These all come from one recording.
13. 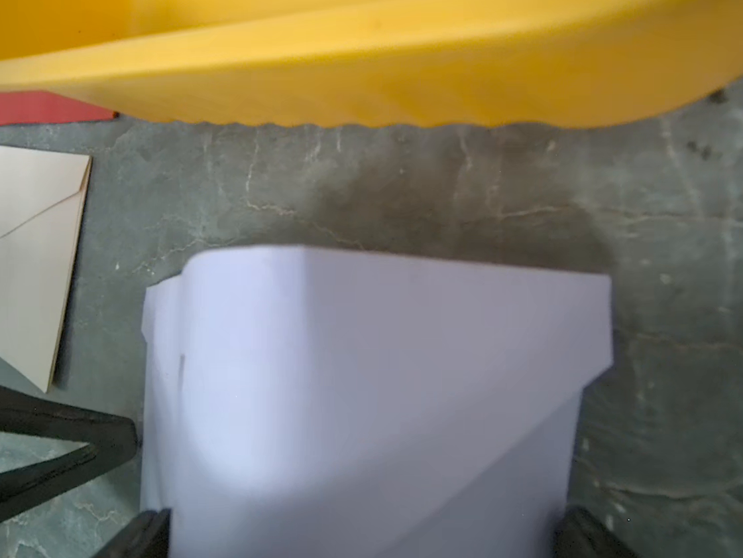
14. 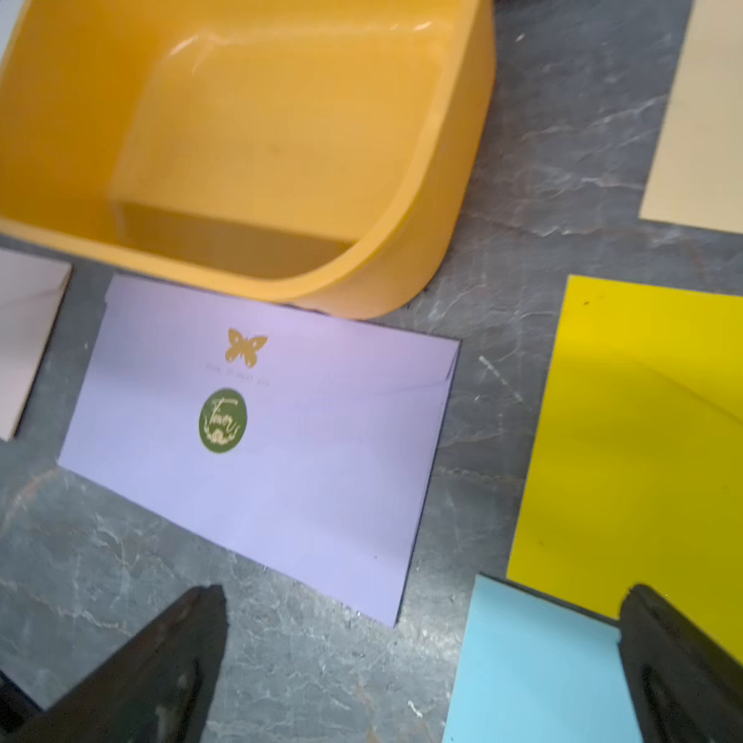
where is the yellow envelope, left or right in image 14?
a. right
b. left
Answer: a
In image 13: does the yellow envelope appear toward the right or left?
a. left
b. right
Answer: a
